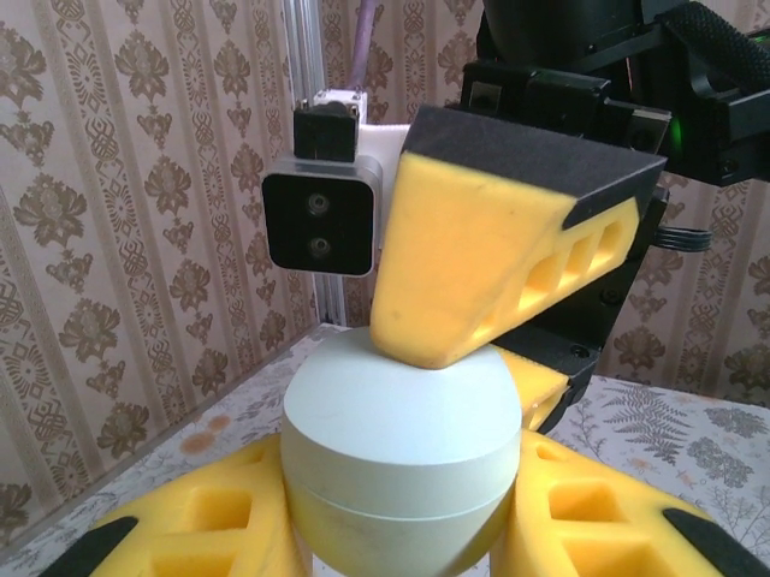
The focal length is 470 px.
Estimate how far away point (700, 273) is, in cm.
61.6
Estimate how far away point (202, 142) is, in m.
0.62
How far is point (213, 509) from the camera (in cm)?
6.9
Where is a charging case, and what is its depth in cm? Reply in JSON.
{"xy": [400, 453], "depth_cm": 6.1}
